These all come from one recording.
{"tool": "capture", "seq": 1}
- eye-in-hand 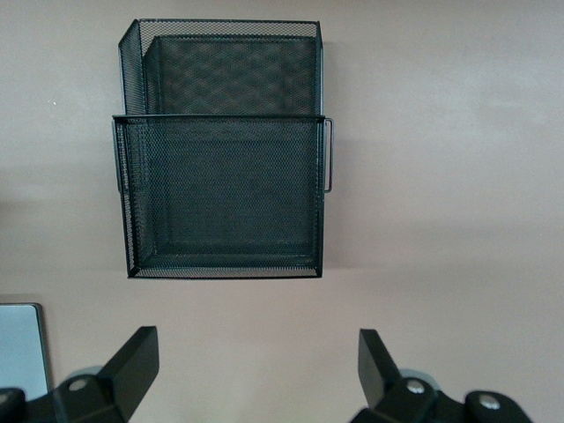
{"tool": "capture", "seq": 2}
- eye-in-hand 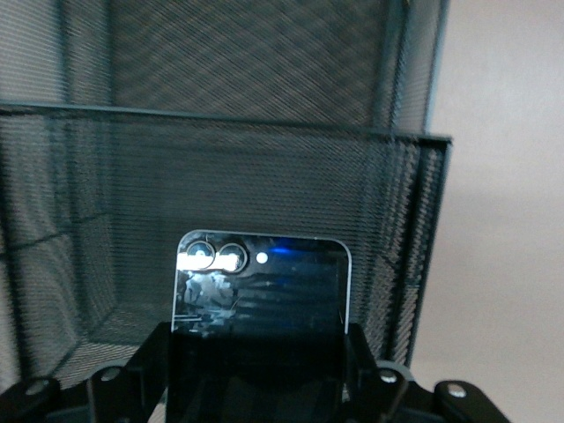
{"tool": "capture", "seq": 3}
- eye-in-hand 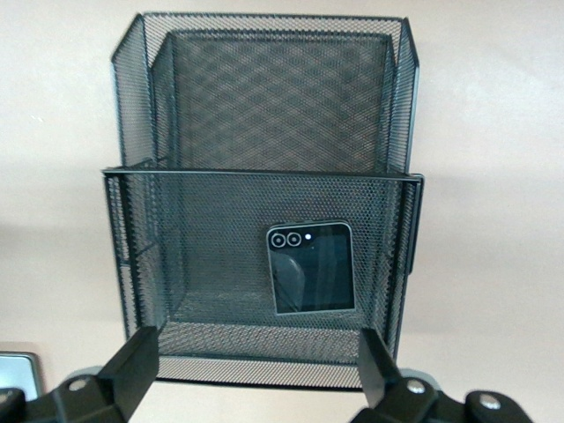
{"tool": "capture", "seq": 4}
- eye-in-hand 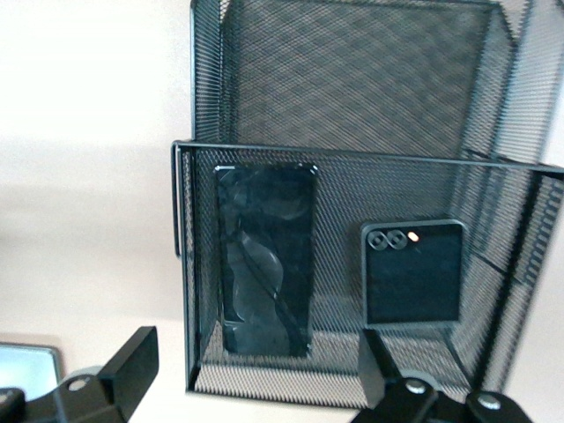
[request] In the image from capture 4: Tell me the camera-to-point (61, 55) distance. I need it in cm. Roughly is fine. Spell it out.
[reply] thirty-five centimetres
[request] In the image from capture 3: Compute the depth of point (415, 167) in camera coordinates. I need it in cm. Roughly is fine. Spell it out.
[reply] forty-one centimetres
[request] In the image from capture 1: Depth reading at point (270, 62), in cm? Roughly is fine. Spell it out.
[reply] fifty-three centimetres
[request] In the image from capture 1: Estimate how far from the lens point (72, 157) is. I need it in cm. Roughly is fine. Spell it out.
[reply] fifty-five centimetres
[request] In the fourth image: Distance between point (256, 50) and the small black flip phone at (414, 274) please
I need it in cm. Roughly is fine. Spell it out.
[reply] twenty-six centimetres
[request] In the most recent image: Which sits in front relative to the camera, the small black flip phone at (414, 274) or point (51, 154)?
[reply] the small black flip phone at (414, 274)
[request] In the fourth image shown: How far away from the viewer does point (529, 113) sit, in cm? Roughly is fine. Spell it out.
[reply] twenty-five centimetres
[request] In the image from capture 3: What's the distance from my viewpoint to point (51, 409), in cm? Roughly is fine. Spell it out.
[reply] ten centimetres
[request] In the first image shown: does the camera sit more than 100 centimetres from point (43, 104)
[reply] no
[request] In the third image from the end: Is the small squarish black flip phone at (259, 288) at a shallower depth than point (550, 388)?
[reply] yes
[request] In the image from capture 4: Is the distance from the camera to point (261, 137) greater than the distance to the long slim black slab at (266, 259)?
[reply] yes
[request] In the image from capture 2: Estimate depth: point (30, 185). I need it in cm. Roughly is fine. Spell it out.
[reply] twenty-one centimetres
